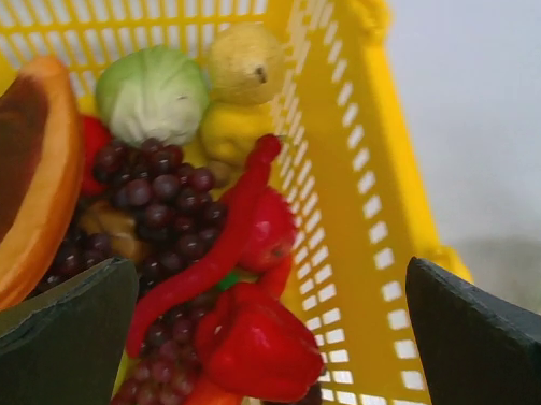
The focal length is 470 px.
How far is the surface at (531, 139) located from the surface at (11, 237)? It's about 526 mm.
How far does the surface at (358, 398) lie from the point of view of this shot? 301 mm, roughly.
the surface at (416, 273) further than 88 mm from cam
True or false? True
